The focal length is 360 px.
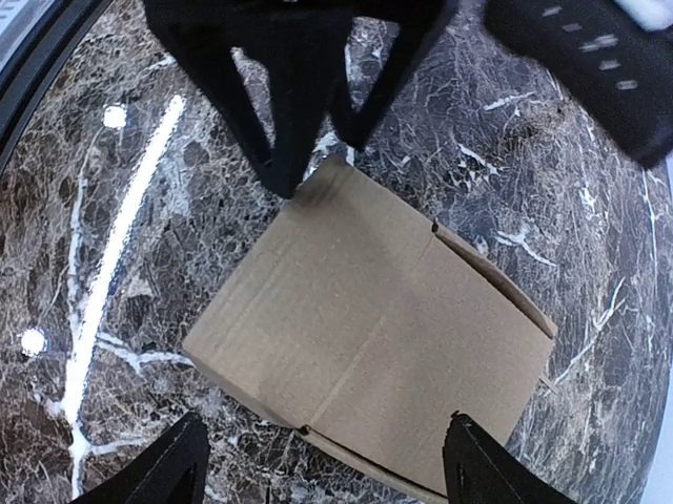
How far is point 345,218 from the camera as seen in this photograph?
15.3 centimetres

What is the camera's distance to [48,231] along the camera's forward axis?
17.1 centimetres

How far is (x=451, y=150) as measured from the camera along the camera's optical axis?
0.818 feet

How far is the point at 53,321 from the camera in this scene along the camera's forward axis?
0.16 metres

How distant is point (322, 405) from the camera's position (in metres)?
0.14

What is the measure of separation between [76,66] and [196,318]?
19.9cm

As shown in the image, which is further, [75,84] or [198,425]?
[75,84]

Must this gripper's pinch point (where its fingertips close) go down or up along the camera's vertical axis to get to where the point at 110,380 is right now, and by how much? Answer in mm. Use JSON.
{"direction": "down", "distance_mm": 19}

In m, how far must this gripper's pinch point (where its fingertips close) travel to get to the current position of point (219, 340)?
0.06

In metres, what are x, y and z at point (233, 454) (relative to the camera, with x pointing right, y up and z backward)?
(-0.052, -0.114, -0.177)

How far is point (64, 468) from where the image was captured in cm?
14.8

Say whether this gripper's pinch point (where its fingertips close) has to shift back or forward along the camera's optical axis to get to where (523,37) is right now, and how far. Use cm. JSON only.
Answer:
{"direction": "back", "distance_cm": 3.8}

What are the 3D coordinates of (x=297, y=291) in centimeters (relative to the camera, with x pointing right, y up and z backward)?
(-1.2, -1.5, -14.2)

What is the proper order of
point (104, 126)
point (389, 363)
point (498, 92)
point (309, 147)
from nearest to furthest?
point (309, 147) < point (389, 363) < point (104, 126) < point (498, 92)

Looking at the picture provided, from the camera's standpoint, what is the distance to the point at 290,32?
0.206ft

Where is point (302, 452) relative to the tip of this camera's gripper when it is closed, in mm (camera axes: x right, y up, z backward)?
(-15, -64, -93)

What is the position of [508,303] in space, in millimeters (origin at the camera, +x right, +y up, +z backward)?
(90, -26, -163)

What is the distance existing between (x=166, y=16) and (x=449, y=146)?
21.8 centimetres

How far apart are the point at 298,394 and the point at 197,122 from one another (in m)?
0.17

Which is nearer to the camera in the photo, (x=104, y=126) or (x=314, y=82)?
(x=314, y=82)

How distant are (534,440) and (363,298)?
0.702 feet

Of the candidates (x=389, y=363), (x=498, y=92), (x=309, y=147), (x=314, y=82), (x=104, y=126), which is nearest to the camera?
(x=314, y=82)

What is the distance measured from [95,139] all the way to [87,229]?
0.193 ft

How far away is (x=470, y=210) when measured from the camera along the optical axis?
0.799ft

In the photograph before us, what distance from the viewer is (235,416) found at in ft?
0.60

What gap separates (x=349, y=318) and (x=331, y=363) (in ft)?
0.07
